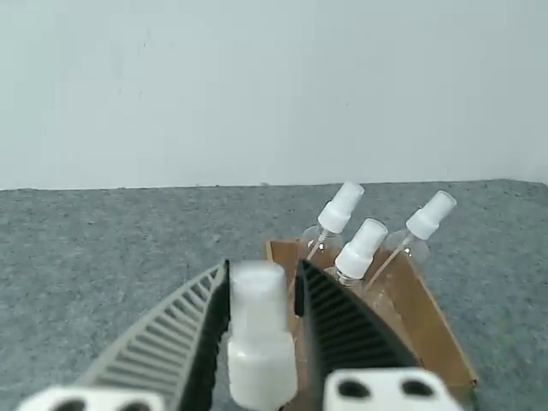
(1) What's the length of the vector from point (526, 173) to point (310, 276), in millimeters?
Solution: Approx. 895 mm.
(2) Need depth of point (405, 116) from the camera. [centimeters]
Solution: Approx. 66.6 cm.
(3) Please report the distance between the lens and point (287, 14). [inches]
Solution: Approx. 20.1 in.
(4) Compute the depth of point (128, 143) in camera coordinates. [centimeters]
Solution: Approx. 56.9 cm.
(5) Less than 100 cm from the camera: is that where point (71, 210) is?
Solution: Yes.
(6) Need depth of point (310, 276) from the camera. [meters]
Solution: Approx. 0.124 m.
